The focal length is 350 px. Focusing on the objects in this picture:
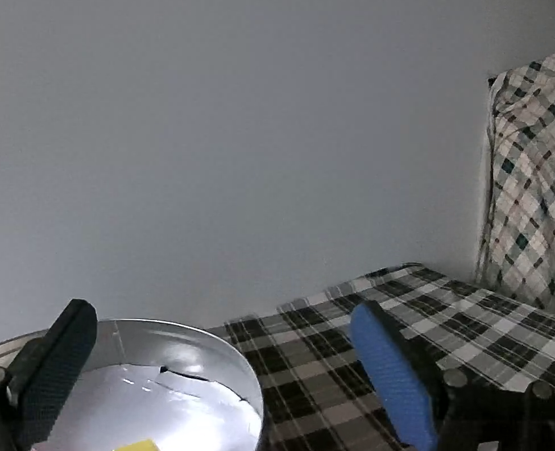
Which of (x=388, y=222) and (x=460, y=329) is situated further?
(x=388, y=222)

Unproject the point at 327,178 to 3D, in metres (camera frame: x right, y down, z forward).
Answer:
(0.065, -0.060, 0.445)

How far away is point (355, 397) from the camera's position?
10.17 inches

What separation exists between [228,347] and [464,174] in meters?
0.507

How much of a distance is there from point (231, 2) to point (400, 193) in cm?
34.8

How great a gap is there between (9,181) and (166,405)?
0.296m

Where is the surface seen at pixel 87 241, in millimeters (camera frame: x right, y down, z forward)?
(-212, 20, 351)

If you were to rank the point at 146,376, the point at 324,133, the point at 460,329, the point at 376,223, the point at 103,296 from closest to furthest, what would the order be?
the point at 146,376, the point at 460,329, the point at 103,296, the point at 324,133, the point at 376,223

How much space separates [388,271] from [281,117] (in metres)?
0.271

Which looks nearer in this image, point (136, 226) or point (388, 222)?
point (136, 226)

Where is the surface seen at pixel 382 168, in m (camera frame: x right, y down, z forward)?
(0.150, -0.079, 0.475)

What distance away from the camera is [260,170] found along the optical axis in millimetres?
411

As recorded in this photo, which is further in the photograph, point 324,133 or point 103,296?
point 324,133

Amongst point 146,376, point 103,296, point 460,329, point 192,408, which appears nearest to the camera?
point 192,408

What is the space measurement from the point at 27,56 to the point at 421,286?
1.885ft

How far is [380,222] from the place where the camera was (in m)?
0.489

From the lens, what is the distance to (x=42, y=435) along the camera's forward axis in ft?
0.193

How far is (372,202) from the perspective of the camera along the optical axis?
1.569 feet

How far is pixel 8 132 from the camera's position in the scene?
11.68 inches

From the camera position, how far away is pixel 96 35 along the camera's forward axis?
1.021 ft

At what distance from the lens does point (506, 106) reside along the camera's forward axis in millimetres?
524

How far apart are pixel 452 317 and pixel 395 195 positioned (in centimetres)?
20.3

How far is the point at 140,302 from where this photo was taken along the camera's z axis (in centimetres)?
38.3
